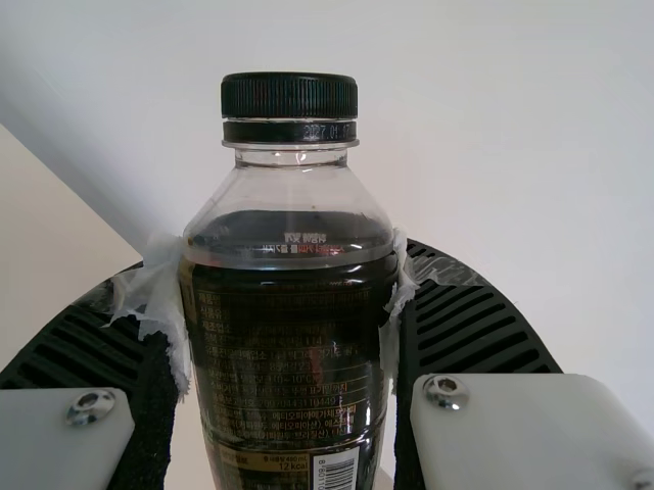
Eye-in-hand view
How far is point (592, 91) from me, looking through this camera? I need it in centimeters. Round it. -> 41
What distance separates point (272, 178) from the camera? I need it in centimeters. Round it. -> 10
Point (138, 23) or point (285, 346), which one's closer? -> point (285, 346)
What distance is point (177, 136) from the camera at? I need it in centimeters. Round it. -> 47
Estimate the distance between the camera and point (265, 178). I need it in centimeters. Round it. -> 10
